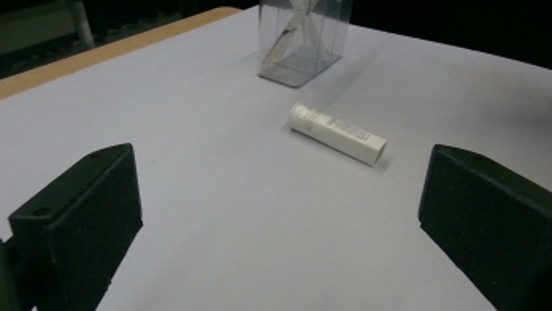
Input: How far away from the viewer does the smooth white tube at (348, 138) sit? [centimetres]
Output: 30.0
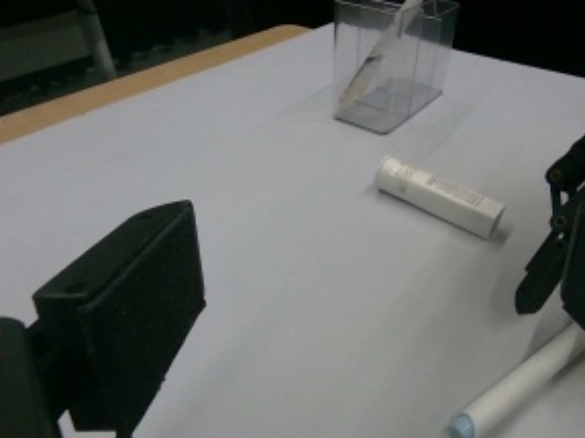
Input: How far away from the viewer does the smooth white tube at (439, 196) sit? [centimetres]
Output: 29.6
